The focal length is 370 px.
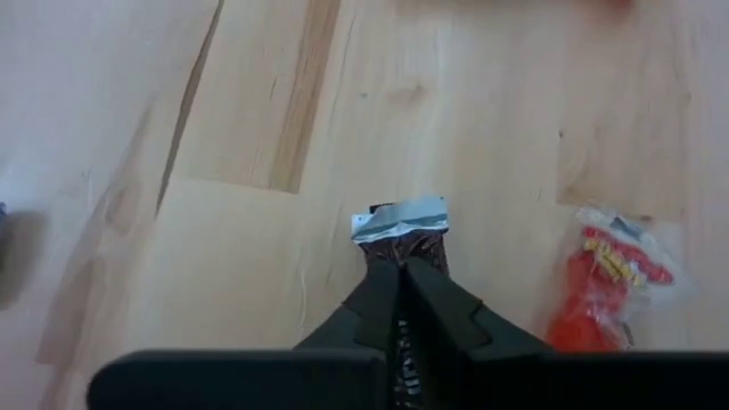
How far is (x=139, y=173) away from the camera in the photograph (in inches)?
4.78

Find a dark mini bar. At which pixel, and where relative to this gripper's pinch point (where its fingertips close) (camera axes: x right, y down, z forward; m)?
(401,232), offset (0.000, -0.012, 0.004)

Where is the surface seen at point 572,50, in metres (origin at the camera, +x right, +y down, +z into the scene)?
(0.078, -0.060, 0.140)

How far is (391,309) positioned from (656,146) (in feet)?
0.405

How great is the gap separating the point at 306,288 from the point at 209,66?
0.086 meters

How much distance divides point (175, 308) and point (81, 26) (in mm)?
109

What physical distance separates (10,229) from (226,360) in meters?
0.128

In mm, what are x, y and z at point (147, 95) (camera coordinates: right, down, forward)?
(-77, -40, 128)

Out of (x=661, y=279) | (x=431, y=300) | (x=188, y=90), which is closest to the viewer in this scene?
(x=431, y=300)

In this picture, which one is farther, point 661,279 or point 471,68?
point 471,68

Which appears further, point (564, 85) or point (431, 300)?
point (564, 85)

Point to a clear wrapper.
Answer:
(603, 279)

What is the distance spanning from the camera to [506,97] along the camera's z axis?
134 millimetres

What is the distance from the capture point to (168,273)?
0.115 metres

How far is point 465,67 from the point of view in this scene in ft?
0.445

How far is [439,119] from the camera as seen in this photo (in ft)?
0.428

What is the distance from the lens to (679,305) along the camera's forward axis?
11.9cm

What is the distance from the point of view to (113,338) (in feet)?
0.360

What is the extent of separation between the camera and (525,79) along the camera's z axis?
13.6 cm
